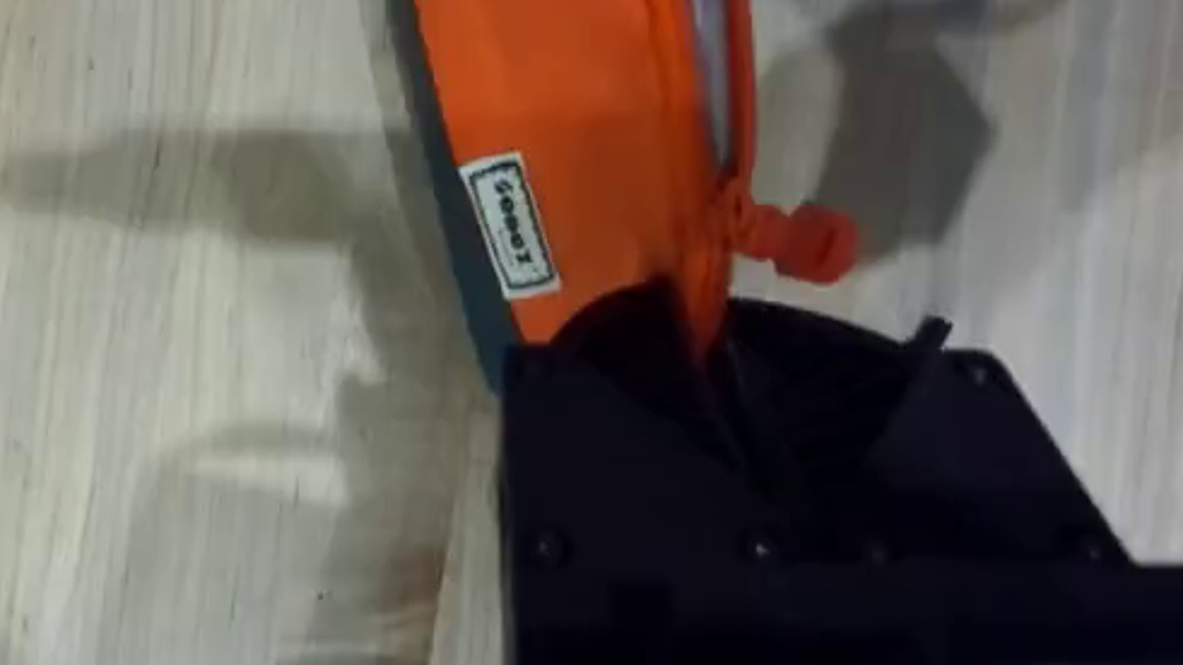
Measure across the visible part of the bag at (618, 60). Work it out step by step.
Physical size ≈ 7.3 cm
Endpoints: (442, 116), (750, 19)
Size in the image = √((750 - 442)² + (116 - 19)²) = 323 px
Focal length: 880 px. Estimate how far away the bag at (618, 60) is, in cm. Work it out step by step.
Distance = focal length × physical size / size in the image = 880 × 7.3 / 323 = 19.9 cm
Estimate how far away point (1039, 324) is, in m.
0.305
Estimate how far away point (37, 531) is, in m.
0.252
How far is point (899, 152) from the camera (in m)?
0.297
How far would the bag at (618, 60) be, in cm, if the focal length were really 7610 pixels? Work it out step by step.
Distance = focal length × physical size / size in the image = 7610 × 7.3 / 323 = 172.0 cm
